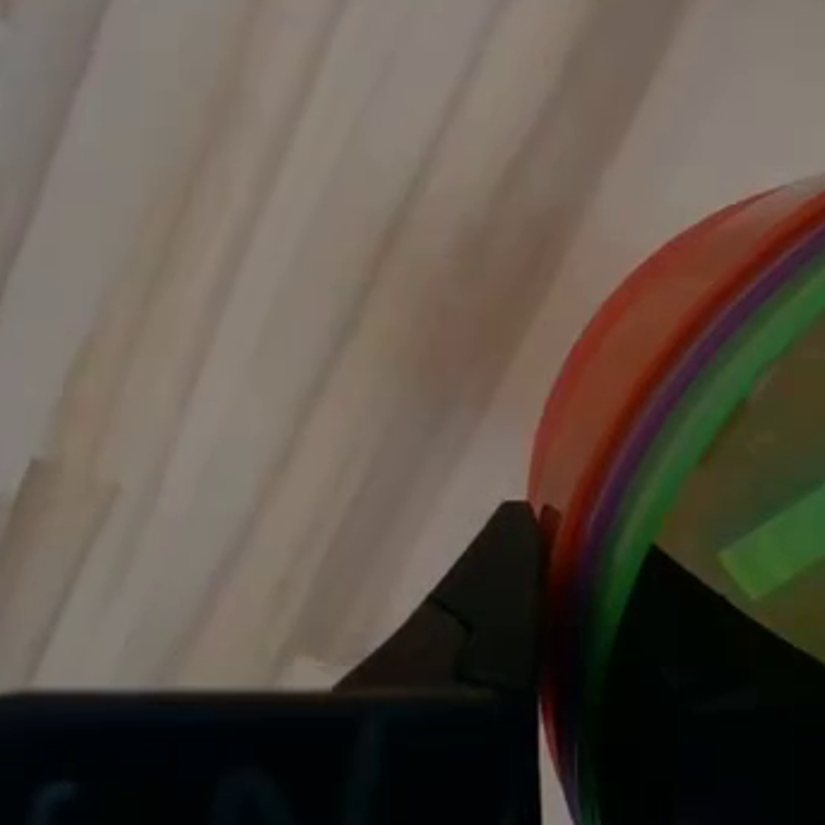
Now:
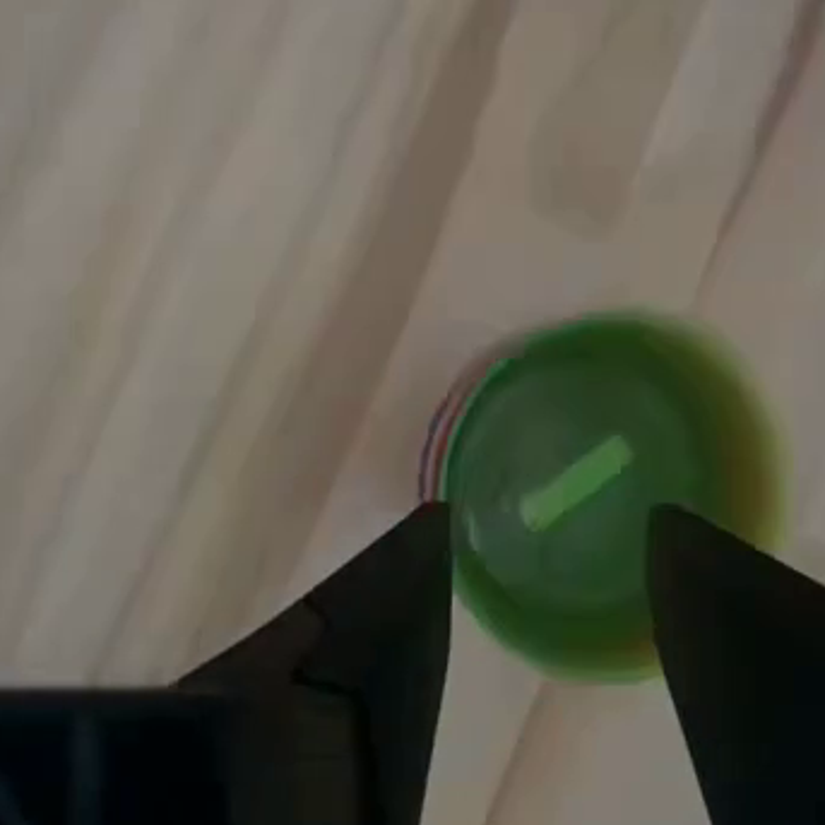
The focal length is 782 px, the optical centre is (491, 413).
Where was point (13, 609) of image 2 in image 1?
[174, 458]
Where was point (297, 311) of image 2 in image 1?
[510, 119]
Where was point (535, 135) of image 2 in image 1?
out of view
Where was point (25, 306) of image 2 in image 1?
[186, 93]
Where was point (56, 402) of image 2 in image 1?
[223, 218]
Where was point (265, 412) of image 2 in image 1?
[465, 246]
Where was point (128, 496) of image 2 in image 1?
[303, 337]
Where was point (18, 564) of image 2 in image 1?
[179, 407]
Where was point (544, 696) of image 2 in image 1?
hidden
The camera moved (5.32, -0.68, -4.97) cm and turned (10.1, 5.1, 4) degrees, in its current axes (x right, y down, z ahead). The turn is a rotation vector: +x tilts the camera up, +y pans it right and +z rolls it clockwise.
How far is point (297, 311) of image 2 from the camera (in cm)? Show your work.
In image 1: (510, 119)
Lens distortion: small
With the camera's turn undone = (510, 119) rotated by (-10.1, -5.1, -4) degrees = (426, 269)
Parallax in x = 426 - 297 = 129 px
Pixels from centre = 426 - 491 = -65 px
Depth = (focal length * move right - pixels from centre * move ahead) / parallax = (782 * 5.32 - (-65) * (-4.97)) / 129 = (4160.24 - 323.05) / 129 = 3837.19 / 129 = 29.7 cm
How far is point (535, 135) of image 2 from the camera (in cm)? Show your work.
In image 1: out of view, so can't triangulate
Depth by eye: about 32.1 cm
